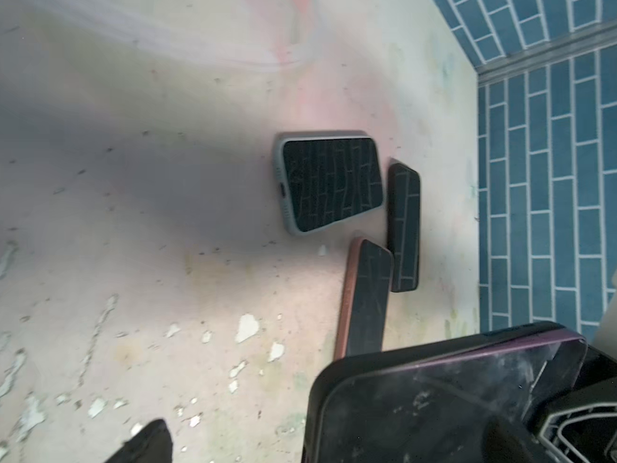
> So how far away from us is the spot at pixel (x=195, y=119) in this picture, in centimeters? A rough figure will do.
about 21 centimeters
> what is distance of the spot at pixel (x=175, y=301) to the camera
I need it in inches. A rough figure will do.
about 8 inches
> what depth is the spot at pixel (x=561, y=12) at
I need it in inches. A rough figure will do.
about 23 inches
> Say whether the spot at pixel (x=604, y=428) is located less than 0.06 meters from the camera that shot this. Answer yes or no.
no
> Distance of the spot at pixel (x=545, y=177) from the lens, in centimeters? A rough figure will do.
about 67 centimeters
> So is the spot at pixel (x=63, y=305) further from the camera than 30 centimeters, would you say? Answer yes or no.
no
